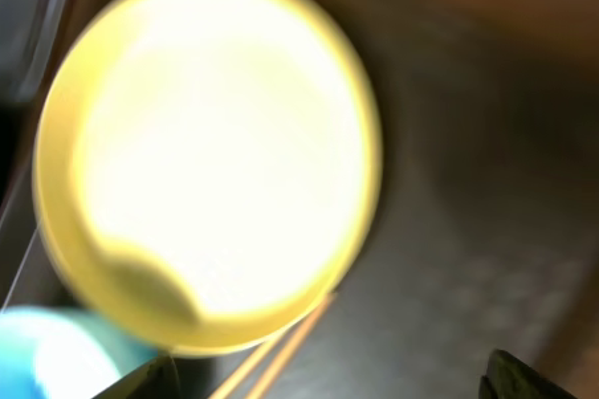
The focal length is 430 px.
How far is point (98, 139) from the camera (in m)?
0.242
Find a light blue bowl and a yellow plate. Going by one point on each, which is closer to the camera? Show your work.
Light blue bowl: pixel (40, 358), depth ≈ 25.6 cm
Yellow plate: pixel (208, 166), depth ≈ 23.0 cm
Depths: 23.0 < 25.6
Closer to the camera: yellow plate
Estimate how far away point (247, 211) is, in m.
0.226
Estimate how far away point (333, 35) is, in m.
0.209
